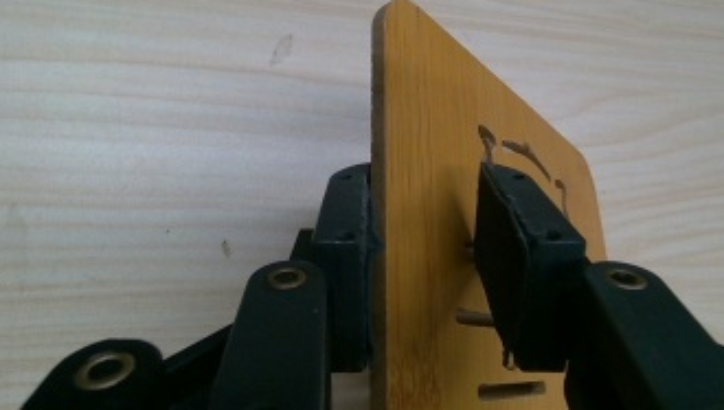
Q: Work out how far point (306, 71) is from the camera's viewpoint.
(a) 10.3 centimeters
(b) 18.7 centimeters
A: (b) 18.7 centimeters
Q: How long would a straight line from the board at (431, 158) to point (306, 71) be?
(a) 9.9 centimeters
(b) 6.1 centimeters
A: (a) 9.9 centimeters
Q: How far is point (549, 323) from point (389, 272)?
(a) 1.6 centimeters
(b) 8.2 centimeters
(c) 4.8 centimeters
(d) 2.8 centimeters
A: (d) 2.8 centimeters
Q: I'd like the distance from the camera to the board at (431, 158).
(a) 10.5 centimeters
(b) 4.2 centimeters
(c) 6.6 centimeters
A: (a) 10.5 centimeters
Q: Need depth of point (389, 272) from the camera.
(a) 21.9 centimeters
(b) 13.6 centimeters
(c) 5.3 centimeters
(d) 8.5 centimeters
A: (d) 8.5 centimeters
Q: Work out how far point (143, 281) is from the camera's viewpoint.
(a) 15.0 centimeters
(b) 27.2 centimeters
A: (a) 15.0 centimeters
